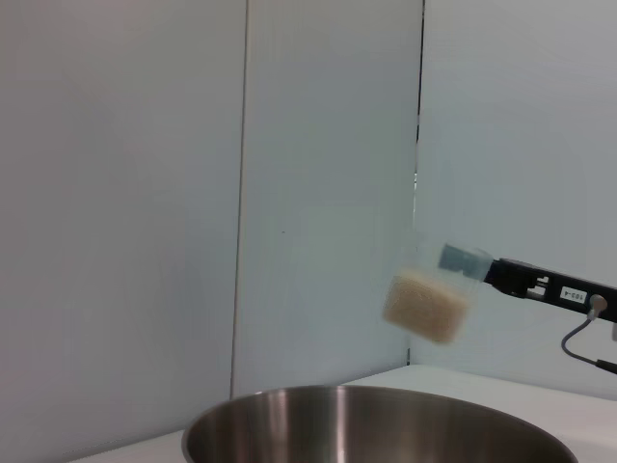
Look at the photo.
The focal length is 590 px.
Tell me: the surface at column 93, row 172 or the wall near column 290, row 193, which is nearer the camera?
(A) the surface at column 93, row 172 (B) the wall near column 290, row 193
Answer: A
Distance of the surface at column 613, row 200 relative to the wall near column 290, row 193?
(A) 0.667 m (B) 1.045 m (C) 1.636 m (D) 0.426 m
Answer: D
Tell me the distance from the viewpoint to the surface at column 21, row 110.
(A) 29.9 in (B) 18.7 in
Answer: B
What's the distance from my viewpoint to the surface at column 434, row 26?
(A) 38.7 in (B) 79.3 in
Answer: A
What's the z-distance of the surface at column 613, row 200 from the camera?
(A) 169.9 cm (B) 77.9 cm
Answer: B
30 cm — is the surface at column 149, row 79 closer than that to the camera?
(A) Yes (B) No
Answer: B
